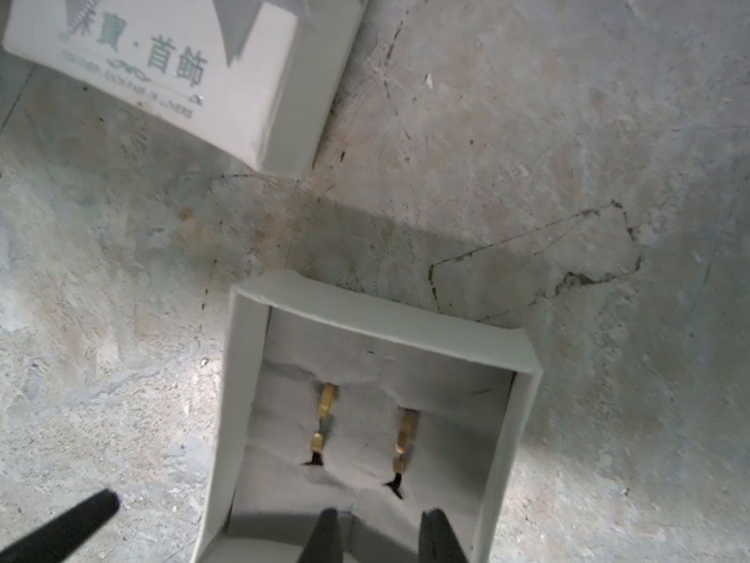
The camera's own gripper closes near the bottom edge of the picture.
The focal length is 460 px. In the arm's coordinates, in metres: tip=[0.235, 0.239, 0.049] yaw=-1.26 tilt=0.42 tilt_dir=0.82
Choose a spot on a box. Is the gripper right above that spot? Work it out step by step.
Box: at (146, 48)
Going straight down, the gripper lands at: (401, 460)
Gap right in the image: about -0.054 m
Gap up in the image: about 0.096 m
Image right, in the arm's axes = (cos(yaw), sin(yaw)) = (cos(-1.26), sin(-1.26)) = (0.306, -0.952)
Image up, in the arm's axes = (-sin(yaw), cos(yaw)) = (0.952, 0.306)
Move = gap right * image right + gap up * image up = -0.054 * (0.306, -0.952) + 0.096 * (0.952, 0.306) = (0.075, 0.081) m
New position = tip + move = (0.235, 0.239) + (0.075, 0.081) = (0.310, 0.320) m
Length of the move = sqrt(0.075^2 + 0.081^2) = 0.110 m
Lined up (within 0.02 m)? 0.110 >= 0.02, so no
